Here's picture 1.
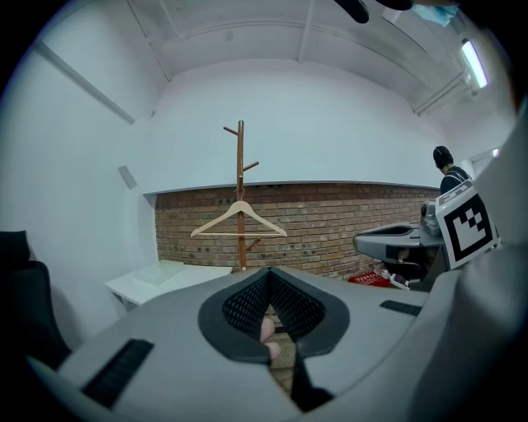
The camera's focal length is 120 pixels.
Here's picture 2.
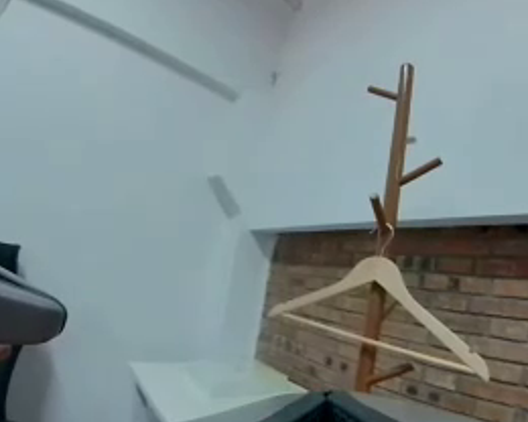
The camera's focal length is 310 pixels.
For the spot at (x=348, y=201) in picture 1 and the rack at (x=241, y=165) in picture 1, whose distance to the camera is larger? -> Of the spot at (x=348, y=201) in picture 1 and the rack at (x=241, y=165) in picture 1, the one farther from the camera is the spot at (x=348, y=201) in picture 1.
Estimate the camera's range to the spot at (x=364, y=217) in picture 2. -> The spot at (x=364, y=217) in picture 2 appears at a camera distance of 96.5cm.
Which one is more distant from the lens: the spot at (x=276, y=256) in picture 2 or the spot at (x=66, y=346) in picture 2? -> When the spot at (x=276, y=256) in picture 2 and the spot at (x=66, y=346) in picture 2 are compared by camera distance, the farther is the spot at (x=276, y=256) in picture 2.
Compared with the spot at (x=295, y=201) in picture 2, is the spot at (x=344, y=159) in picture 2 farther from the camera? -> No.
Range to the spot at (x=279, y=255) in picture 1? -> The camera is separated from the spot at (x=279, y=255) in picture 1 by 96.2cm.
